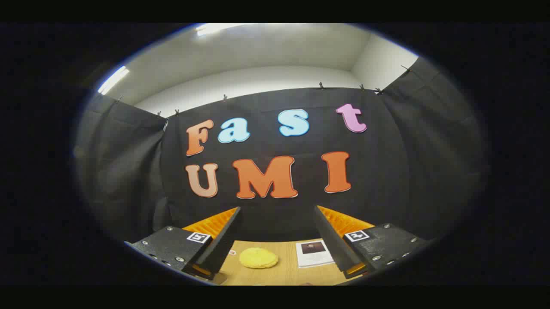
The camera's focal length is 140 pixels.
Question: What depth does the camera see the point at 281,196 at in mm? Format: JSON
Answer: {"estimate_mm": 741}

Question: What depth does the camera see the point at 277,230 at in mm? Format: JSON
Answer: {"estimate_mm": 710}

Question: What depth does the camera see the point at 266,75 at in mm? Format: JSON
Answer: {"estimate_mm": 1834}

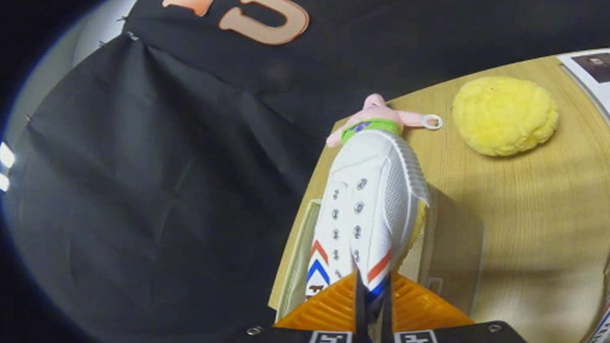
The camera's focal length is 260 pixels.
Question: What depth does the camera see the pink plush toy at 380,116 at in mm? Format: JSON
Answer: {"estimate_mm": 487}

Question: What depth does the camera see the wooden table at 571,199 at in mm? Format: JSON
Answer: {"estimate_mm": 180}

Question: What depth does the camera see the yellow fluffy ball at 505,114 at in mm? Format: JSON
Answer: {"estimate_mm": 248}

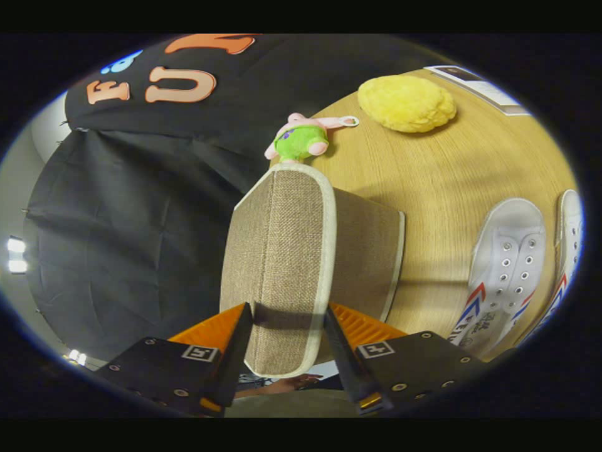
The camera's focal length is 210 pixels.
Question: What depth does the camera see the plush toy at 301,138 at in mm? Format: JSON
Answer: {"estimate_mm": 416}

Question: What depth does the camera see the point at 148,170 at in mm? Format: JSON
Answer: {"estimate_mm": 716}

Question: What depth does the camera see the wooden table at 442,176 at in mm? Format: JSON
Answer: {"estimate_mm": 234}

